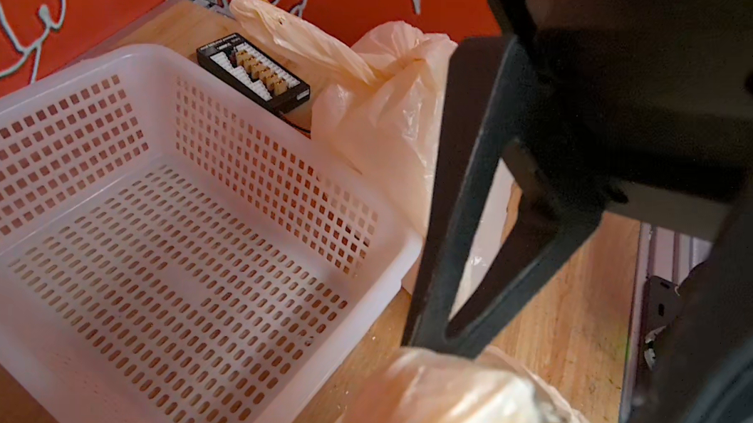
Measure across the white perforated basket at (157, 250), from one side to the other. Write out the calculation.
True span ≈ 27.1 cm
Edges: (6, 367), (263, 109)
Apparent span = √((263 - 6)² + (367 - 109)²) = 364 px
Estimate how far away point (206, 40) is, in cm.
66.7
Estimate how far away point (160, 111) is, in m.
0.49
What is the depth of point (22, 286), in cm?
41.5
